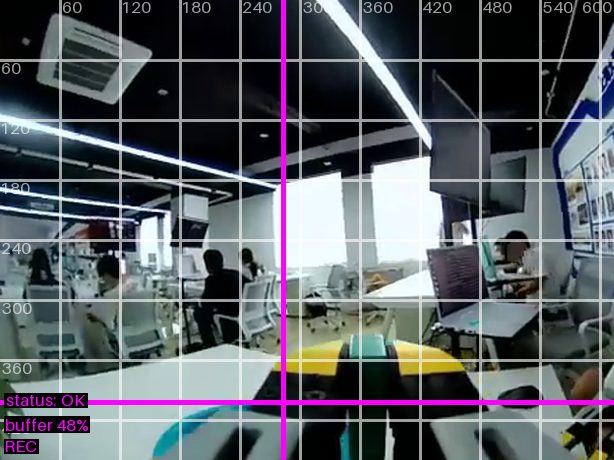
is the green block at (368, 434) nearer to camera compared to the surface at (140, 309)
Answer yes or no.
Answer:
yes
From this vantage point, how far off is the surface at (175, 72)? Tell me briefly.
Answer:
Roughly 2.38 m.
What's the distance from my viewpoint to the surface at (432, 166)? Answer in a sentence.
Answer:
The depth is 0.67 m.
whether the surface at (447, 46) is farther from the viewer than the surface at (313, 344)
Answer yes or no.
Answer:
no
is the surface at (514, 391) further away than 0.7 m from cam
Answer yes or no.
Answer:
no
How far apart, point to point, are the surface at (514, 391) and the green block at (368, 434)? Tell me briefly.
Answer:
Around 0.58 m, point to point.
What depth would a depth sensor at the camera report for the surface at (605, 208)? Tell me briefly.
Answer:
Maybe 1.63 m.
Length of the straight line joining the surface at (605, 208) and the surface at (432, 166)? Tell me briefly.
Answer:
Around 2.61 m, point to point.
